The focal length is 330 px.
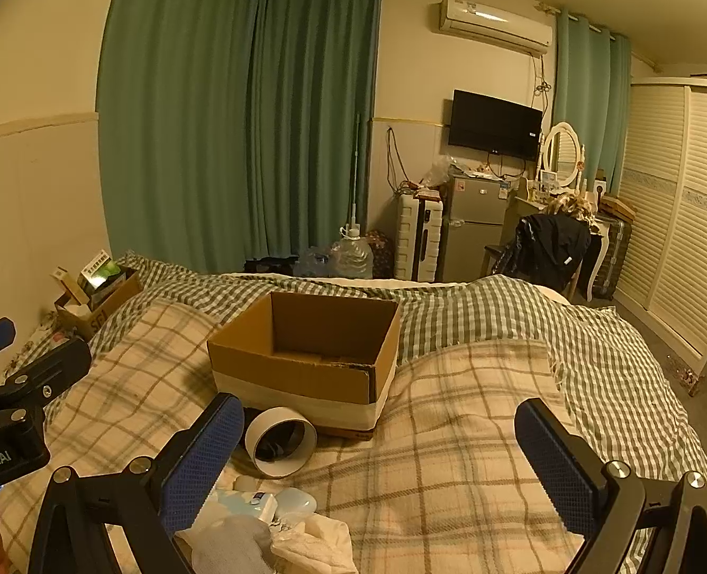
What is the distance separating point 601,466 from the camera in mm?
55

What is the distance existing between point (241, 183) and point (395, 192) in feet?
3.762

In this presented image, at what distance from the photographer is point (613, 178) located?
6.825ft

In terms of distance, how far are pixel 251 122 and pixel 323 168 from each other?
26.14 inches

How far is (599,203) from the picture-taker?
2.123 meters

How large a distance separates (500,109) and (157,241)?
2343 millimetres

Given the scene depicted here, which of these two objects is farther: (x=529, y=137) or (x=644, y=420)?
(x=529, y=137)

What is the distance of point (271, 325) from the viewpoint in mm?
538

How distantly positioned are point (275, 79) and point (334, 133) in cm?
65.2

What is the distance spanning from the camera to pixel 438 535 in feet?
0.623

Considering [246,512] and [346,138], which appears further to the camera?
[346,138]

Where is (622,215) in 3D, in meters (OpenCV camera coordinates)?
(2.121, -0.614, 1.907)

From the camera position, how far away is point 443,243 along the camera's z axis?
214.4 cm

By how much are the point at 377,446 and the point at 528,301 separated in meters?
0.396

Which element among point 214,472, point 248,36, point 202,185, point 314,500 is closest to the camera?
point 214,472

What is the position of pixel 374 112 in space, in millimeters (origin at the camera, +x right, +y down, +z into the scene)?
(134, -1288, 2152)

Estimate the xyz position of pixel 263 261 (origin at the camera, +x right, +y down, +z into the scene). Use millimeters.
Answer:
(-706, -204, 2499)

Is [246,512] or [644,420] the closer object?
[246,512]

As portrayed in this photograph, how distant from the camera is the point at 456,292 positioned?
66.2 cm

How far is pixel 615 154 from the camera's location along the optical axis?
6.499 ft

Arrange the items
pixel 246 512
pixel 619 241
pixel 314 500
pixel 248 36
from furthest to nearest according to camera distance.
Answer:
pixel 619 241, pixel 248 36, pixel 314 500, pixel 246 512

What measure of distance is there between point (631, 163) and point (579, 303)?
140.3cm

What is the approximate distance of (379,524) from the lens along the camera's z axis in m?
0.217
